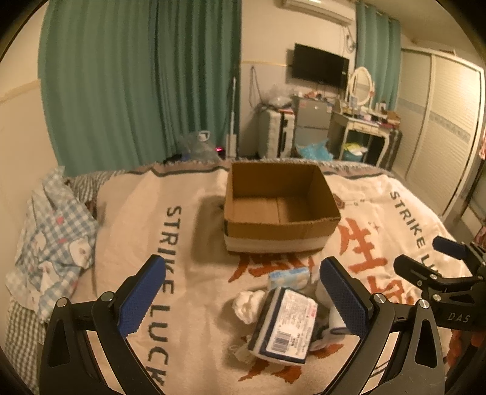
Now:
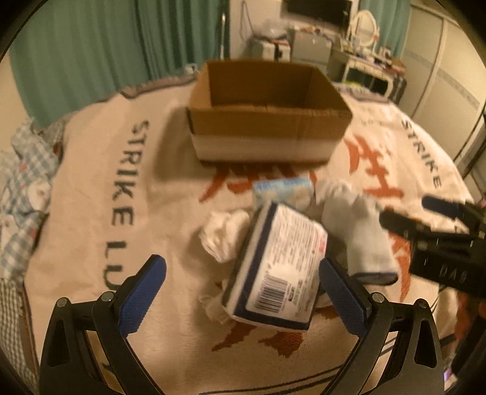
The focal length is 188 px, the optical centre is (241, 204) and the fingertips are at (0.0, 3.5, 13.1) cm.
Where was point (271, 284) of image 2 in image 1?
[281, 336]
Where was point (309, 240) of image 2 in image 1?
[305, 309]
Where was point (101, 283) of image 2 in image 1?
[146, 334]
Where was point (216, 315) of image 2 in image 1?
[242, 358]
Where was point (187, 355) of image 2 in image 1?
[220, 384]
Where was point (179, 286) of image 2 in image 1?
[215, 339]
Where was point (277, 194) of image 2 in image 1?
[285, 280]
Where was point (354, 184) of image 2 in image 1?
[343, 263]
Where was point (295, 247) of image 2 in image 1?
[296, 314]
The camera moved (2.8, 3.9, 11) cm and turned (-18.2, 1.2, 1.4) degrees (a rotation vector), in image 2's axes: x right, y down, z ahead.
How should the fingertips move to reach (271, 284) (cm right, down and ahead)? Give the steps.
Match in image 1: (281, 336)
Lens distortion: too large to triangulate
Estimated depth ≈ 14.5 cm
Right of the camera ≈ 2.6 cm
Down from the camera ≈ 6.6 cm
From the fingertips = (right, down, depth) - fingertips = (2.6, 6.6, 14.5) - (0.0, 3.5, 13.1) = (2.6, 3.1, 1.4) cm
If I closed now, would that point be between the fingertips? no
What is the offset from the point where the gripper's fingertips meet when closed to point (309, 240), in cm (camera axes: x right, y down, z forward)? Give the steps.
Match in image 1: (305, 309)
Lens distortion: too large to triangulate
Estimated depth ≈ 17.0 cm
Right of the camera ≈ 6.6 cm
Down from the camera ≈ 3.4 cm
From the fingertips = (right, down, depth) - fingertips = (6.6, 3.4, 17.0) - (0.0, 3.5, 13.1) = (6.6, -0.1, 3.9) cm
If I closed now, would that point be between the fingertips? no
